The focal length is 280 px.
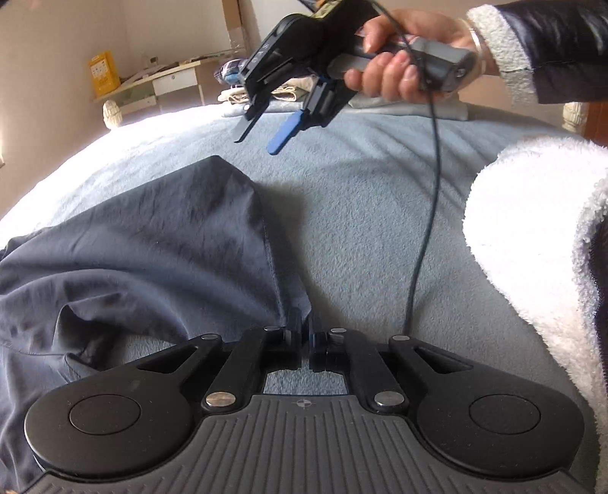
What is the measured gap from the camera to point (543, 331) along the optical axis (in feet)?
0.43

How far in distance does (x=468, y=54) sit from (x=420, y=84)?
0.05m

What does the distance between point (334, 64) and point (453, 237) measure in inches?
7.20

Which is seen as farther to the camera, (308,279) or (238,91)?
(238,91)

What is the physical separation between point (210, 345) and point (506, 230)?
0.655 ft

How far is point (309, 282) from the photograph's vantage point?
194mm

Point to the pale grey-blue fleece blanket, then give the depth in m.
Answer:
(361, 212), 0.249 m

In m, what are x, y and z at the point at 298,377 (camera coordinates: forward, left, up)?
(0.140, 0.004, -0.067)

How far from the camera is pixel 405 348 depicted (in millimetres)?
86

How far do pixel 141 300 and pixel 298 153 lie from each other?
26.9 cm

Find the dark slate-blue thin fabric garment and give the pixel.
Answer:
[144, 243]

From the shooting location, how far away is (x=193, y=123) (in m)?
0.59

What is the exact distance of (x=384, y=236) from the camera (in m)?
0.22

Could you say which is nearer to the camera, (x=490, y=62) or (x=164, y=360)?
(x=164, y=360)

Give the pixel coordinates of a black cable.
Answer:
(429,227)

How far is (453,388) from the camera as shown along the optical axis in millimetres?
60

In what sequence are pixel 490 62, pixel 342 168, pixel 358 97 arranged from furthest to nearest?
pixel 358 97
pixel 342 168
pixel 490 62

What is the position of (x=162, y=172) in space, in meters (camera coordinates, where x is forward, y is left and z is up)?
(0.367, 0.209, 0.114)

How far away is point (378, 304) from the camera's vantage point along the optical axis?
17.7cm

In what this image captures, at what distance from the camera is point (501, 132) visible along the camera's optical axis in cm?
40.0
